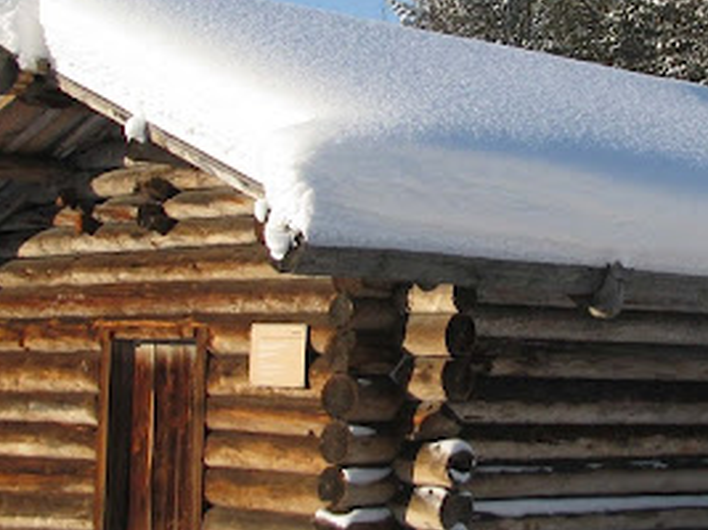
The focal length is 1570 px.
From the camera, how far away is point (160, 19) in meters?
8.21

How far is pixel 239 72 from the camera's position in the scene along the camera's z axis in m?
7.70

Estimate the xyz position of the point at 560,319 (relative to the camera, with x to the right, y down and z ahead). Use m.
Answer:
(1.15, 0.30, 8.71)

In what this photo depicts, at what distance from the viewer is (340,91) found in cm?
774

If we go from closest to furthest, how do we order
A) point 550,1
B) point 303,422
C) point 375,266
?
point 375,266
point 303,422
point 550,1

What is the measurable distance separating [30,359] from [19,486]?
33.4 inches

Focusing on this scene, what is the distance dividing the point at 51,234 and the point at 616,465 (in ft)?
13.3

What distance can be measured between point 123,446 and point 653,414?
3332 millimetres

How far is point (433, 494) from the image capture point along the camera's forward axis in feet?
26.3

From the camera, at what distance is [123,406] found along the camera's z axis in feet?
33.4

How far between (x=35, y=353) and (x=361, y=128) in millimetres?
4461

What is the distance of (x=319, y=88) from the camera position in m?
7.67

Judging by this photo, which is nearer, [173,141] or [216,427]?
[173,141]

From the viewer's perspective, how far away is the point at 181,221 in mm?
9566

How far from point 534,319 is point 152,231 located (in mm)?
2535

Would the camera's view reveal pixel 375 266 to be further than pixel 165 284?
No

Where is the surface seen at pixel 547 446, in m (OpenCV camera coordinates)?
(1.07, 1.01, 8.75)

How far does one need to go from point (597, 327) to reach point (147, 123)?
2817 millimetres

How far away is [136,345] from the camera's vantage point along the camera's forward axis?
33.3 feet

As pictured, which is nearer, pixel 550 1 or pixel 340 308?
pixel 340 308

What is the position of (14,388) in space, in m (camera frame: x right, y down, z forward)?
(-2.25, 0.81, 10.94)

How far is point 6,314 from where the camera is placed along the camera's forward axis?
1110 cm

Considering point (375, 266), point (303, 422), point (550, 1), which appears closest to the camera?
point (375, 266)
